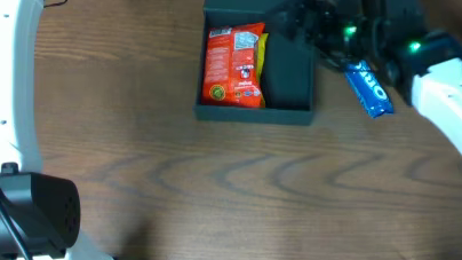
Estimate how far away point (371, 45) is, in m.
0.647
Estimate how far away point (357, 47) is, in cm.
66.2
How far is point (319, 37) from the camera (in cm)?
67.8
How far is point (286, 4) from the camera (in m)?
0.701
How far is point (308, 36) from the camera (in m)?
0.674
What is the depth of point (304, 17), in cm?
68.1
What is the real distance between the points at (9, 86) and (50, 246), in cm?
15.1
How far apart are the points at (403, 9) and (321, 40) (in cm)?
12.4
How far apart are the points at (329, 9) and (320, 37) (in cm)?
3.9
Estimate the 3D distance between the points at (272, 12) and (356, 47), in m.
0.132
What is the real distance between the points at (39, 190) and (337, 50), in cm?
40.6
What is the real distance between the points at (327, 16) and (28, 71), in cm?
37.4
